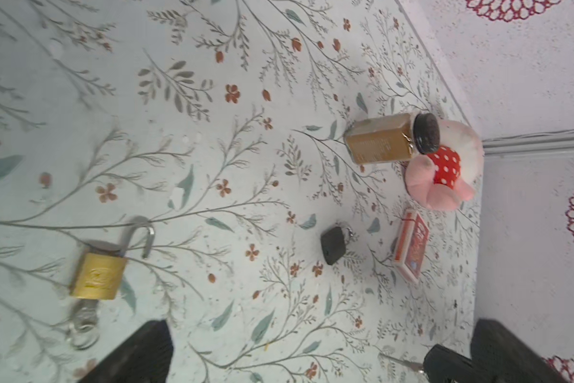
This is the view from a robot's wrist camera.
Horizontally, the gripper falls on this side of the pink plush toy in the photo: left
As the camera sees it, getting the spice jar at (389, 138) to the pink plush toy at (440, 174) takes a move of 105 mm right, 47 mm down and 125 mm forward.
